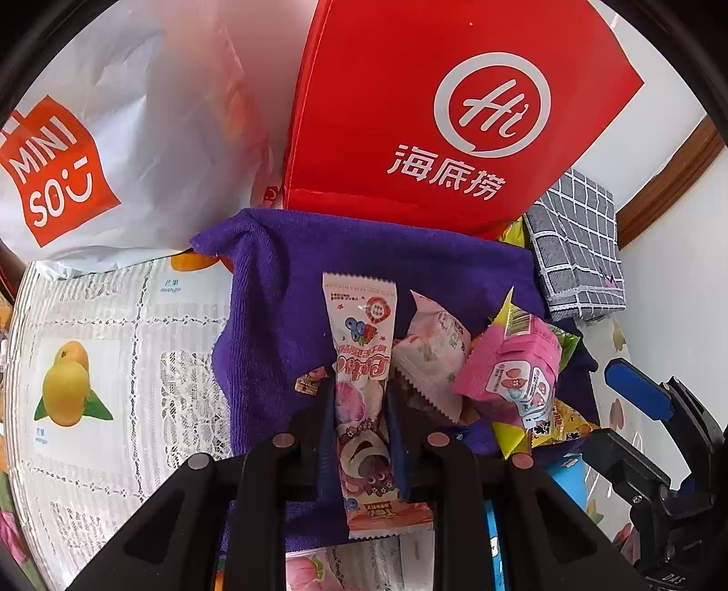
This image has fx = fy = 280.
Query: Where in the image can you see the long pink strawberry-bear snack packet?
Result: x=362, y=346
Query: Estimate depth: the purple towel seen at x=282, y=318. (Unit: centimeters) No need to be exact.
Result: 18
Query: The pale pink-white packet seen at x=432, y=346 is how far from the camera, in centimeters? No need to be exact.
Result: 14
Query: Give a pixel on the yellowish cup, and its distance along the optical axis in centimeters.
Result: Yellowish cup not found
Query: Which is closer to the camera if you compare the surface at x=509, y=179 and the surface at x=533, y=111?
Result: surface at x=533, y=111
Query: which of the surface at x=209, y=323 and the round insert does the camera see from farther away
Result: Can't see any round insert
Query: Work out whether the surface at x=504, y=453 or the surface at x=397, y=424 is the more distant one.
Result: surface at x=504, y=453
